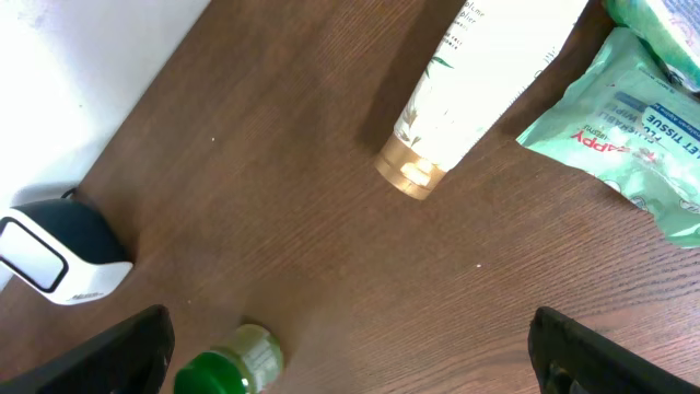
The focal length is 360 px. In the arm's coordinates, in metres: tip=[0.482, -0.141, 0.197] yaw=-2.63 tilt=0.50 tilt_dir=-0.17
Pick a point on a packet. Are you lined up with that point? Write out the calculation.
Packet: pixel (618, 130)
Where the gripper would land: (449, 211)
Gap right in the picture ≈ 0.095 m
Gap up in the picture ≈ 0.058 m
Picture right, in the arm's axes = (cos(yaw), sin(yaw)) = (cos(-2.63), sin(-2.63)) = (-0.872, -0.490)
Picture up, in the arm's axes = (-sin(yaw), cos(yaw)) = (0.490, -0.872)
Move = gap right × picture right + gap up × picture up = 0.095 × (-0.872, -0.490) + 0.058 × (0.490, -0.872) = (-0.054, -0.097) m
New position = tip + move = (0.482, -0.141) + (-0.054, -0.097) = (0.428, -0.238) m
Distance to move = √((-0.054)² + (-0.097)²) = 0.111 m
Lined up (within 0.02 m)? 0.111 ≥ 0.02, so no
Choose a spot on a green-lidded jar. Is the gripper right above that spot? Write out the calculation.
Green-lidded jar: pixel (238, 367)
Where the gripper would land: (449, 211)
Gap right in the picture ≈ -0.167 m
Gap up in the picture ≈ -0.142 m
Picture right, in the arm's axes = (cos(yaw), sin(yaw)) = (cos(-2.63), sin(-2.63)) = (-0.872, -0.490)
Picture up, in the arm's axes = (-sin(yaw), cos(yaw)) = (0.490, -0.872)
Move = gap right × picture right + gap up × picture up = -0.167 × (-0.872, -0.490) + (-0.142) × (0.490, -0.872) = (0.076, 0.206) m
New position = tip + move = (0.482, -0.141) + (0.076, 0.206) = (0.558, 0.065) m
Distance to move = √(0.076² + 0.206²) = 0.220 m
Lined up (within 0.02 m)? 0.220 ≥ 0.02, so no
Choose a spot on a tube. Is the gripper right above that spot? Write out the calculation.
Tube: pixel (506, 34)
Where the gripper would land: (449, 211)
Gap right in the picture ≈ 0.035 m
Gap up in the picture ≈ 0.115 m
Picture right, in the arm's axes = (cos(yaw), sin(yaw)) = (cos(-2.63), sin(-2.63)) = (-0.872, -0.490)
Picture up, in the arm's axes = (-sin(yaw), cos(yaw)) = (0.490, -0.872)
Move = gap right × picture right + gap up × picture up = 0.035 × (-0.872, -0.490) + 0.115 × (0.490, -0.872) = (0.026, -0.117) m
New position = tip + move = (0.482, -0.141) + (0.026, -0.117) = (0.508, -0.258) m
Distance to move = √(0.026² + (-0.117)²) = 0.120 m
Lined up (within 0.02 m)? 0.120 ≥ 0.02, so no
